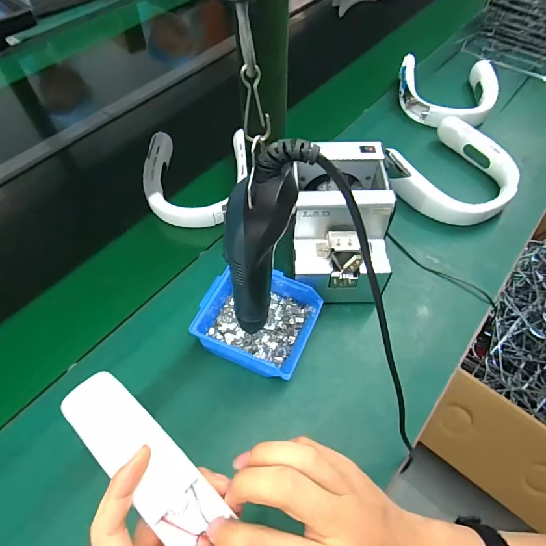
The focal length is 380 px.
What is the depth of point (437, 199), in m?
0.63
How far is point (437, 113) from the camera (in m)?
0.77
